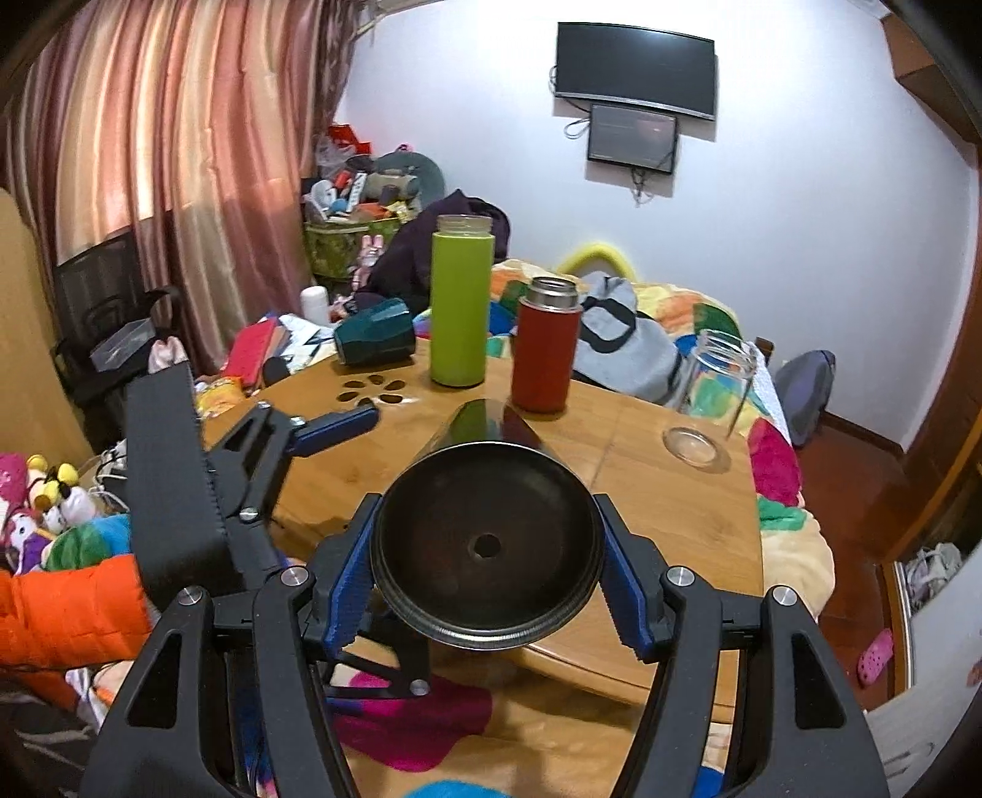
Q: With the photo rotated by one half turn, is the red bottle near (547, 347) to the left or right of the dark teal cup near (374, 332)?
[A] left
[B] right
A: [A] left
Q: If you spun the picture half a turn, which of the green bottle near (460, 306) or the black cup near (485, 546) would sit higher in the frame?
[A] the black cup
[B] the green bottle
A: [A] the black cup
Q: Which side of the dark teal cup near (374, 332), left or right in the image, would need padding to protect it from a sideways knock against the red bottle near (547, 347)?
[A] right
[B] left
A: [A] right
